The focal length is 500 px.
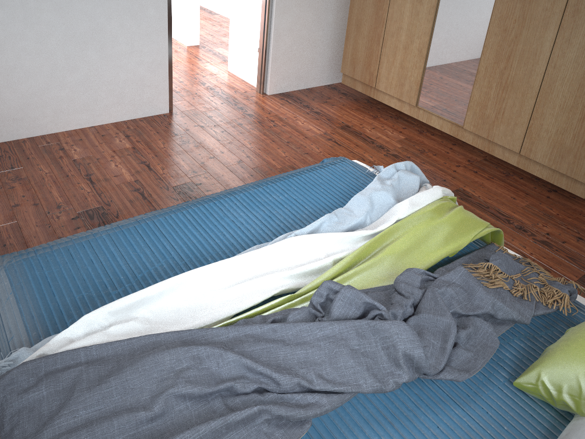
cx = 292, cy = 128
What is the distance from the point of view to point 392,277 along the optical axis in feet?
6.00

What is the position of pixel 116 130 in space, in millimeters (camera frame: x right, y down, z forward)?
(-1247, 11, 3539)

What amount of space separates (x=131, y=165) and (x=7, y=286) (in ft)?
4.67

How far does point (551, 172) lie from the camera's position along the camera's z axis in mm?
3143

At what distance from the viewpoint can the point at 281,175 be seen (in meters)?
2.61

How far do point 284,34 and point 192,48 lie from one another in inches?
63.7

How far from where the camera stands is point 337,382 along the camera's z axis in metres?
1.33

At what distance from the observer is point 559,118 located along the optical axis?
118 inches

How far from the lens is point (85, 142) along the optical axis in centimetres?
334

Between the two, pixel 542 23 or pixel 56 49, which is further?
pixel 56 49

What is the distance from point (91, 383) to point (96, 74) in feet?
8.34

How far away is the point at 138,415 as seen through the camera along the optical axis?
1.20 metres

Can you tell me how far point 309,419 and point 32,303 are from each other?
101 cm

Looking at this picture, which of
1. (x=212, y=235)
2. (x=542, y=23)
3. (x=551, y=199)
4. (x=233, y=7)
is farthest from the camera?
(x=233, y=7)

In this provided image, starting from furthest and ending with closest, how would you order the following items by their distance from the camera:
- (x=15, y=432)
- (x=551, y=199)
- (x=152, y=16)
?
(x=152, y=16)
(x=551, y=199)
(x=15, y=432)

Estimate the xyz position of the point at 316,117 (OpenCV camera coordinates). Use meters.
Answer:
(0.19, -0.09, 4.08)

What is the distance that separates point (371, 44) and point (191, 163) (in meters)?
1.84

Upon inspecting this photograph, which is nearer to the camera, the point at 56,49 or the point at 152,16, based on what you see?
the point at 56,49

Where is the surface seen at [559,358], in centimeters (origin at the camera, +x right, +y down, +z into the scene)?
(79, 68, 148)

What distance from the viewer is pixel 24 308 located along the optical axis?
164cm

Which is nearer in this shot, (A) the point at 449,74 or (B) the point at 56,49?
(B) the point at 56,49

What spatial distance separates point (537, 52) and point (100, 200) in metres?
2.71

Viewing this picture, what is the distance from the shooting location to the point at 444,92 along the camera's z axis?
365 centimetres
